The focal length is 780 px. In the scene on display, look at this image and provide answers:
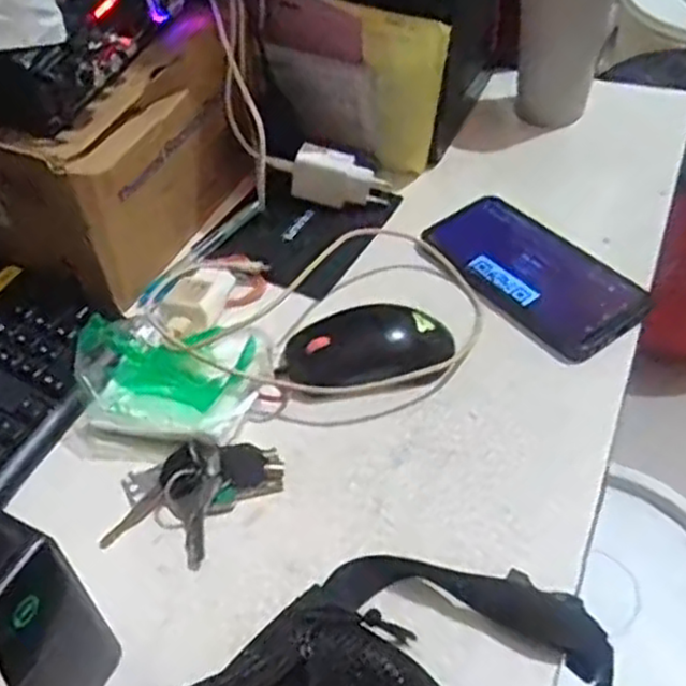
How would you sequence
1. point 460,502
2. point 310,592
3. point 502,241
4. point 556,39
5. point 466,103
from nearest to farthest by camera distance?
point 310,592, point 460,502, point 502,241, point 556,39, point 466,103

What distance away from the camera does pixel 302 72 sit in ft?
2.083

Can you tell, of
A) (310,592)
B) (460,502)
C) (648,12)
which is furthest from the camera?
(648,12)

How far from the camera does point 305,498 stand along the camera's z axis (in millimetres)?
475

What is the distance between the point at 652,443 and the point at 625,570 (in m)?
0.830

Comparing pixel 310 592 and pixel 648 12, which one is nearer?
pixel 310 592

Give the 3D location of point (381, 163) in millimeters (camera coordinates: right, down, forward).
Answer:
(33, -154, 675)

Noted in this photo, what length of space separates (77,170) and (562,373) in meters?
0.343

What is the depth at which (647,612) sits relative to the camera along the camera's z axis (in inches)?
31.84

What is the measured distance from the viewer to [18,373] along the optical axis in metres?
0.518

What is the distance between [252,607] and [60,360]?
0.219 metres

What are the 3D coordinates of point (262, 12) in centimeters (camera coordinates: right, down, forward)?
(-6.4, -26.2, 61.6)

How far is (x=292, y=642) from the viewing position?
14.92 inches

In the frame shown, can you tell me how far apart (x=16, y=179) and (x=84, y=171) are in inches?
2.04

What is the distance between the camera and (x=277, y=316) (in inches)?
23.15

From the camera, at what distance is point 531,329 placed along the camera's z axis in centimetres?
55.1

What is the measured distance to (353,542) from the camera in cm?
45.1

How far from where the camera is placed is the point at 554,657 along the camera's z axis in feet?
1.333

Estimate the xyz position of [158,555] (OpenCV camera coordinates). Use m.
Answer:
(-0.108, 0.125, 0.453)

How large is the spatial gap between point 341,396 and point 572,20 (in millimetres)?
376

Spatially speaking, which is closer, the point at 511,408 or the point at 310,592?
the point at 310,592

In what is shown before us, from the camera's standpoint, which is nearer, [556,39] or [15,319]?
[15,319]

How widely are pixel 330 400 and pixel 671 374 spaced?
112.2 centimetres
